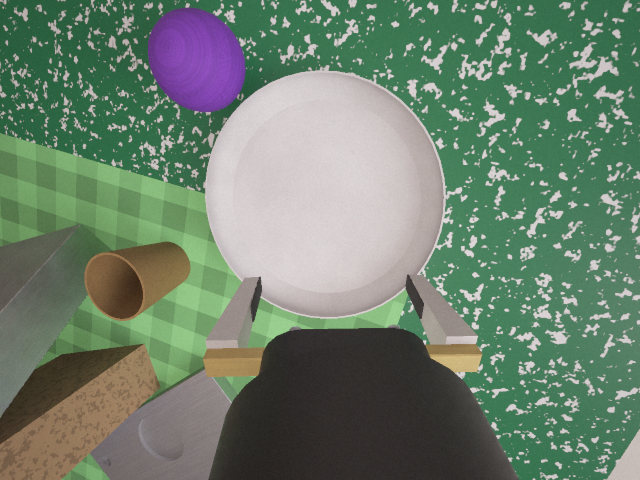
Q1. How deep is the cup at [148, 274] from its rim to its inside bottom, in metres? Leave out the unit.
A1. 0.05

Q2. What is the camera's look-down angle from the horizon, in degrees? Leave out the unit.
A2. 71

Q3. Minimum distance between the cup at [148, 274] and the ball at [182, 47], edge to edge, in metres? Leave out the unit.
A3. 0.11

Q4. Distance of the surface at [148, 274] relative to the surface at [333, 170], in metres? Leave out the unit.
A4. 0.15

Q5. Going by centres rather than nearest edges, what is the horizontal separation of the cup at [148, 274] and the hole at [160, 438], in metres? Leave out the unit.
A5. 0.18

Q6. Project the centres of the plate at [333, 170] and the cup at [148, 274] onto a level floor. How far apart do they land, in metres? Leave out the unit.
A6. 0.15

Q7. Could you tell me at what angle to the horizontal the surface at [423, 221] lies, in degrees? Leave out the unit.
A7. 29

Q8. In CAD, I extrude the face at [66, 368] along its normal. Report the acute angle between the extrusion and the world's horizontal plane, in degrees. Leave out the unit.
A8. 0

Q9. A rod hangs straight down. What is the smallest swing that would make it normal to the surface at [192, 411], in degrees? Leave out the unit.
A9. 0

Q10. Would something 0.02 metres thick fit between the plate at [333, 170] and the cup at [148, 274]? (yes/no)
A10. Yes

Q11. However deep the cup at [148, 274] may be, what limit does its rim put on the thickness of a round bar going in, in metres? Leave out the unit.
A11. 0.05

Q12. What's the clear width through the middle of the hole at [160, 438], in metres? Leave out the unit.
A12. 0.05

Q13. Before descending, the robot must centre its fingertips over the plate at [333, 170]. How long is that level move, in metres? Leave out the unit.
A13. 0.04

